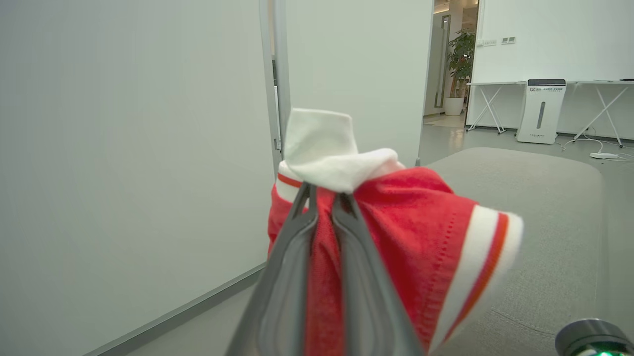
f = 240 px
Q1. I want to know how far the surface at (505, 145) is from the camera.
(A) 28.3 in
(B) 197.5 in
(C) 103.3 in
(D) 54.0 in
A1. C

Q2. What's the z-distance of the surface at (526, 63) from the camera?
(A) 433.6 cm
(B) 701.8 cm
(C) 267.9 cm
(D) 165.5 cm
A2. C

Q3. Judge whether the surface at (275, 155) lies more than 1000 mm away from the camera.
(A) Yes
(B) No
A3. B

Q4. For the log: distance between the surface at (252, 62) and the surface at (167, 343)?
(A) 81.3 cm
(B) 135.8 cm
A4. A

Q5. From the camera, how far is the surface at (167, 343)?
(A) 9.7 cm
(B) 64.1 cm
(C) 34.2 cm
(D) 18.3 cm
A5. B

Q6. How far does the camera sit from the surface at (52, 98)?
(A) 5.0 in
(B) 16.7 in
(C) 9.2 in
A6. B

